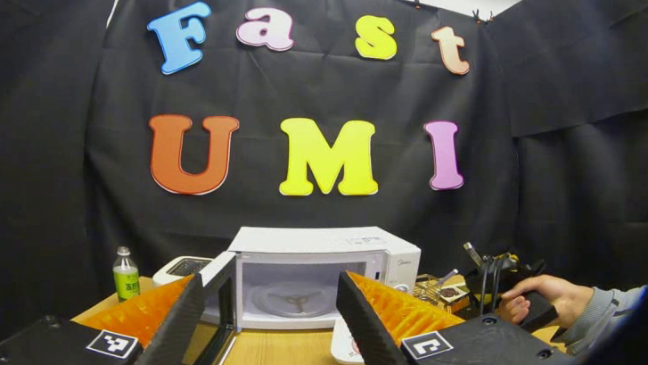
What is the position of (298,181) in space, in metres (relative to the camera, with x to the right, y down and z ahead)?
(-0.084, -0.003, 0.934)

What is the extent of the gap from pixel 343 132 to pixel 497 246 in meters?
0.919

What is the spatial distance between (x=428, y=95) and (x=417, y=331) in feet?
3.700

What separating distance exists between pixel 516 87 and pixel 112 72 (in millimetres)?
1734

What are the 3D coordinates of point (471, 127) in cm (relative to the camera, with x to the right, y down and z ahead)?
(63.7, -24.3, 108.4)

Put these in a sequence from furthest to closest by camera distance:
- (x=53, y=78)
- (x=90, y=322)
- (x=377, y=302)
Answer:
(x=53, y=78), (x=377, y=302), (x=90, y=322)

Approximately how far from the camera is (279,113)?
936 millimetres

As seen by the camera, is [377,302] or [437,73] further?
[437,73]

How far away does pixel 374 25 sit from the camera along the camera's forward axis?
1.026 metres

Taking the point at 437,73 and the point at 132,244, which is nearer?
the point at 132,244

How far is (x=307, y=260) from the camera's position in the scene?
1.793 ft

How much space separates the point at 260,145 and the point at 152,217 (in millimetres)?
451

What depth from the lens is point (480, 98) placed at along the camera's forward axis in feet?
3.635

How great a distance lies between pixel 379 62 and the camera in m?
1.028

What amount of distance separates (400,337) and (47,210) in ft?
3.124

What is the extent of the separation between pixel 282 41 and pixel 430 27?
72.4 centimetres

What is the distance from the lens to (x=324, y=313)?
61.5 cm

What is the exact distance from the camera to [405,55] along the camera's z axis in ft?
3.465

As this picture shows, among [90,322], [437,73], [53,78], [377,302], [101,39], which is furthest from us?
[437,73]

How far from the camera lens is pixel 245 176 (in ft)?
2.923

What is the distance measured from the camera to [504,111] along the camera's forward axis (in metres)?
1.119

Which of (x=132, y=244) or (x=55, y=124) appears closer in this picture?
(x=55, y=124)

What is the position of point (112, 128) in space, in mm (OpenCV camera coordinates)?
(-708, -188, 753)
